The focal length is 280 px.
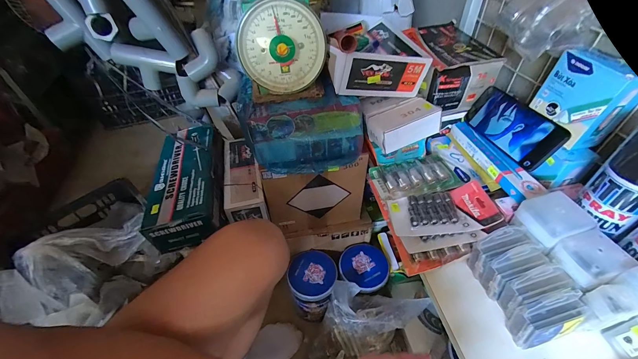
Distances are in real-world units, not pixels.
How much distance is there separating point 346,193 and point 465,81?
0.306 metres

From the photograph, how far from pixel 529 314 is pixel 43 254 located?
907 mm

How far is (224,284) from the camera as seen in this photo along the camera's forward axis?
0.991ft

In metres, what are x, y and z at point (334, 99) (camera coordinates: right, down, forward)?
(0.027, -0.140, 0.484)

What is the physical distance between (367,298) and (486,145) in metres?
0.395

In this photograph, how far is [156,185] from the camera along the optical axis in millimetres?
538

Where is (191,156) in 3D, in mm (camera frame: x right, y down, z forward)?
(-271, -48, 589)

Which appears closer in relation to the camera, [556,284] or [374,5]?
[556,284]

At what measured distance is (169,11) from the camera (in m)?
0.542

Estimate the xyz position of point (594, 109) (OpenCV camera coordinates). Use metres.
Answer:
(0.365, -0.093, 0.365)

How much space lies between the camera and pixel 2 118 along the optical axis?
3.653 feet

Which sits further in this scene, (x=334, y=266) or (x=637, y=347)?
(x=334, y=266)

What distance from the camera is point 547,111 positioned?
0.425 m

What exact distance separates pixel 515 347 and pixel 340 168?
1.189ft

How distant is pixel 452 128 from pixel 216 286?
496 millimetres

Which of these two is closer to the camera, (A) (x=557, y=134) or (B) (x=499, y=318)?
(B) (x=499, y=318)

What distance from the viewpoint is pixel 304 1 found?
0.426 meters

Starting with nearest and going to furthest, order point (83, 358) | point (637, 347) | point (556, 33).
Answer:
1. point (83, 358)
2. point (637, 347)
3. point (556, 33)

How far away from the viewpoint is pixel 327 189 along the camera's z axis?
571 mm

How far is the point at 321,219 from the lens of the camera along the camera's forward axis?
0.643m

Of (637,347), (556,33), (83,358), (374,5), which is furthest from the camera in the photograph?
(374,5)

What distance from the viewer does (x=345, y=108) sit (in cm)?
47.1

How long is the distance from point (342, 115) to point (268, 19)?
18.7cm
